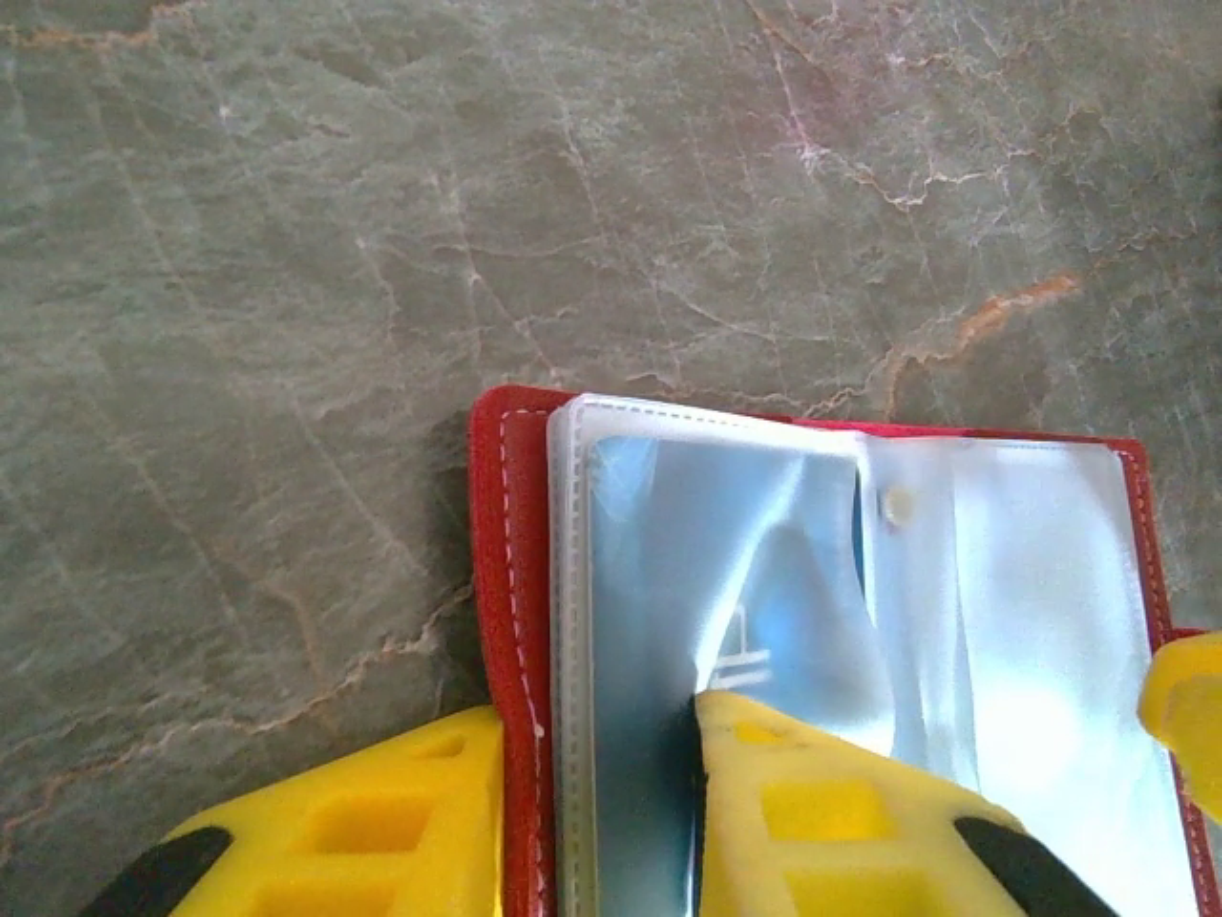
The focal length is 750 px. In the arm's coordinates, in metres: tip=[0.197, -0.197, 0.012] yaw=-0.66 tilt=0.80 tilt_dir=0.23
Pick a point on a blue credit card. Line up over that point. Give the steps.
Blue credit card: pixel (726, 556)
Where the gripper would land: (611, 738)
Offset right in the image ~ 0.014 m
Offset up in the image ~ 0.023 m
Image right, in the arm's axes = (cos(yaw), sin(yaw)) = (cos(-0.66), sin(-0.66)) = (0.790, -0.613)
Image up, in the arm's axes = (-sin(yaw), cos(yaw)) = (0.613, 0.790)
Move = offset right * image right + offset up * image up = 0.014 * (0.790, -0.613) + 0.023 * (0.613, 0.790) = (0.025, 0.010) m
Target = tip + move = (0.197, -0.197) + (0.025, 0.010) = (0.222, -0.187) m
Distance to move = sqrt(0.025**2 + 0.010**2) = 0.027 m
Lined up before moving (within 0.02 m)? 0.027 >= 0.02, so no
